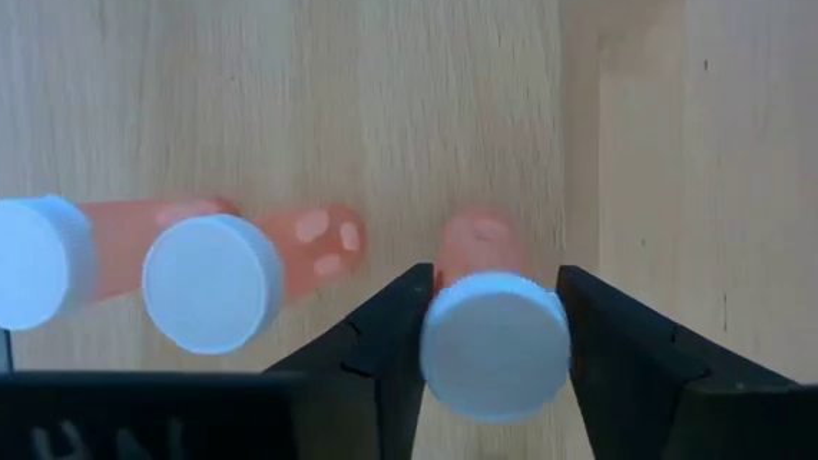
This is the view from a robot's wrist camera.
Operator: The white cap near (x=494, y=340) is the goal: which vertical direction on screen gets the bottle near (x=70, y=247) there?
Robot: down
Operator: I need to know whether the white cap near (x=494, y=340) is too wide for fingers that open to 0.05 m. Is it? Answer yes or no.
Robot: no
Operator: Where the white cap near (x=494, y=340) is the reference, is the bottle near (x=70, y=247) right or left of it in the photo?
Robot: left
